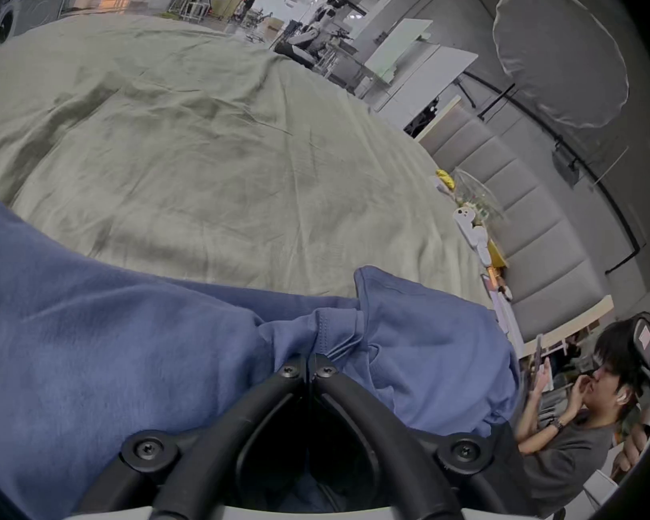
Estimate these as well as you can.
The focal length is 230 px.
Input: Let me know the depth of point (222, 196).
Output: ~14.4 centimetres
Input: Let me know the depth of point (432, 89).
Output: ~208.4 centimetres
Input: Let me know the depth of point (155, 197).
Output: ~11.1 centimetres
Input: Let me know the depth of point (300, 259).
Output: ~16.1 centimetres
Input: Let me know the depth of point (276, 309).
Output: ~12.7 centimetres
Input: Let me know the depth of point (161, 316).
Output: ~8.5 centimetres
